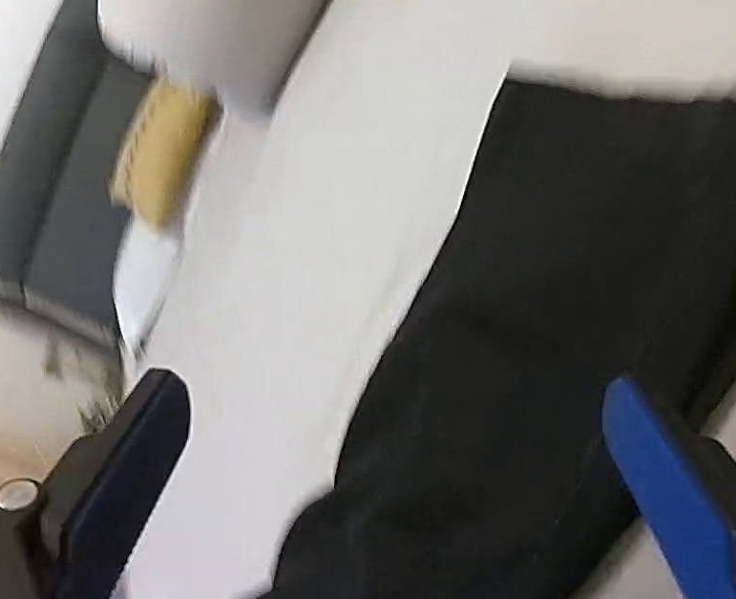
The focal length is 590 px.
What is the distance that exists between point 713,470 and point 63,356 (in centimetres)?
239.4

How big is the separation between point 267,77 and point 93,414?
1764 millimetres

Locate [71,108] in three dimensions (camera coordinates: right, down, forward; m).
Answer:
(-1.007, -0.601, 1.710)

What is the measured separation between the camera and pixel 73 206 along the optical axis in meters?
1.80

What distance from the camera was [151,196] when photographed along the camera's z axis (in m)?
1.38

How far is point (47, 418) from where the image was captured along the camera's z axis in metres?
2.14

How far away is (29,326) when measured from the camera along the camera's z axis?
2015 mm

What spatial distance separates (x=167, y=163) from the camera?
1368 millimetres

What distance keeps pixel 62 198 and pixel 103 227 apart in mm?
180

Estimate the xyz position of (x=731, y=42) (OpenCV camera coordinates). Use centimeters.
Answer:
(15.4, -10.3, 19.5)

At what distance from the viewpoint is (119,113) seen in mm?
1753

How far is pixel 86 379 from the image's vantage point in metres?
2.16

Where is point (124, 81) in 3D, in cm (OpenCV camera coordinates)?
(-82.1, -69.3, 173.0)

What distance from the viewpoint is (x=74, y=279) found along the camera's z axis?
6.142ft

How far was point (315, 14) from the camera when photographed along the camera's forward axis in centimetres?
85.1
